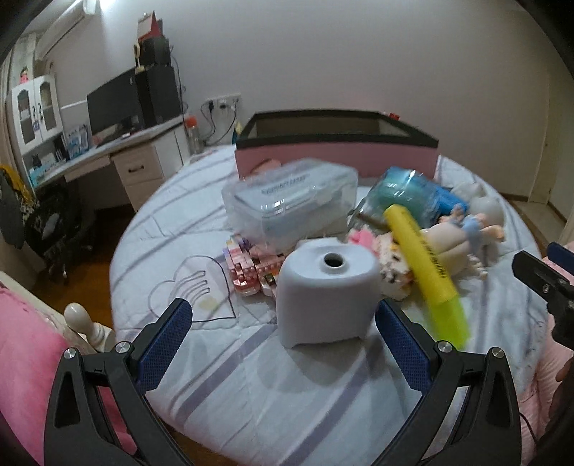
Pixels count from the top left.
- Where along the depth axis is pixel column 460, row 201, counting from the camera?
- 15.7 cm from the camera.
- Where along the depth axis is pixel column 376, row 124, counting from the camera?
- 41.6 cm from the camera.
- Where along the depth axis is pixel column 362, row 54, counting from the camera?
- 98.9 cm from the camera.
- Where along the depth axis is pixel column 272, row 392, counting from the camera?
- 8.8 cm from the camera.
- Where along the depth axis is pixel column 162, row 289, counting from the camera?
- 14.4 cm from the camera.
